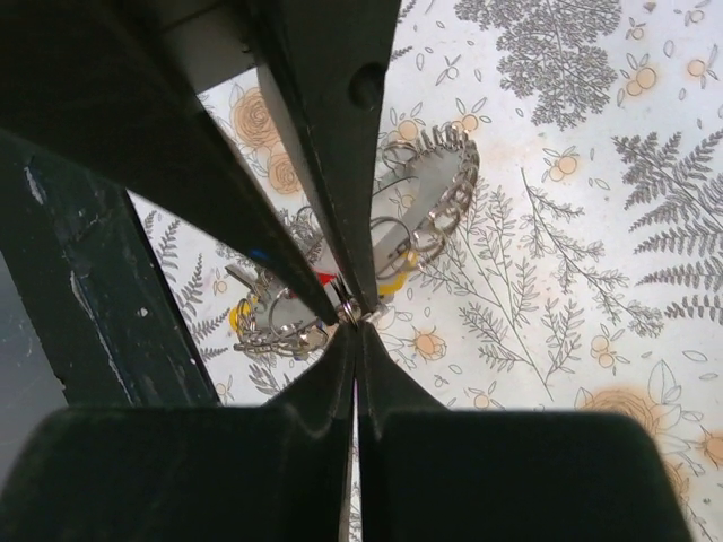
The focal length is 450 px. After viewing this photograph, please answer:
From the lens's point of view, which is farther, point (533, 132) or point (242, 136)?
point (242, 136)

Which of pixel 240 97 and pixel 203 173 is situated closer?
pixel 203 173

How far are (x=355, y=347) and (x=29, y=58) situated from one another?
9.0 centimetres

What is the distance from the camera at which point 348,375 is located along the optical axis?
0.097m

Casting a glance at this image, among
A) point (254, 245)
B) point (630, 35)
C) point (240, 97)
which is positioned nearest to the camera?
point (254, 245)

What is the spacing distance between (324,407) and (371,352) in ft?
0.115

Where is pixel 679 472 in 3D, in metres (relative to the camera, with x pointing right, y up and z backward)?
(0.183, -0.113, -0.252)

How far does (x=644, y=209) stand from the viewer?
246 millimetres

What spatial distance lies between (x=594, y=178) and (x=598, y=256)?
4.4cm

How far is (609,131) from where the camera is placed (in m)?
0.246

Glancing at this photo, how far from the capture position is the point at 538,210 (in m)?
0.258

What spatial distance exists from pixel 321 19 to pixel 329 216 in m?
0.046

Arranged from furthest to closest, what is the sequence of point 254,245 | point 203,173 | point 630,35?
point 630,35 > point 254,245 > point 203,173

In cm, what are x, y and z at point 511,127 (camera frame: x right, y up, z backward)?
(8.7, 8.7, -25.8)

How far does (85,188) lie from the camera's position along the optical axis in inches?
12.85

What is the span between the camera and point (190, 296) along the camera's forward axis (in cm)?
31.2

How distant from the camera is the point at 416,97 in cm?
26.8

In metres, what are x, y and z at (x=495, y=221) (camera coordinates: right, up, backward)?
(0.079, 0.032, -0.264)

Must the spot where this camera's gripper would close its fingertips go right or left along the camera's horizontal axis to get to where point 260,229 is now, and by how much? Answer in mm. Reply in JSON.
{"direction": "left", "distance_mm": 20}

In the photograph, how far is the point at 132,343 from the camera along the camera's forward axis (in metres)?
0.328

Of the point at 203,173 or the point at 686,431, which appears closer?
the point at 203,173

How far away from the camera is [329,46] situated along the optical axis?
0.221 ft

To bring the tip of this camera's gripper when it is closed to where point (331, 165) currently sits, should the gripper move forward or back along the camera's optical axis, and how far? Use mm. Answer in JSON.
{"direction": "back", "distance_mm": 59}

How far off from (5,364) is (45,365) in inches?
1.62

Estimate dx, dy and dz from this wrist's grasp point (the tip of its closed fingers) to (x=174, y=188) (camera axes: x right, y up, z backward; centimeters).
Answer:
(-3.1, 3.4, 7.3)

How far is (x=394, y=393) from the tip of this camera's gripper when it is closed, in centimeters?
6.4

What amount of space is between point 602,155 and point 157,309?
30.8 cm
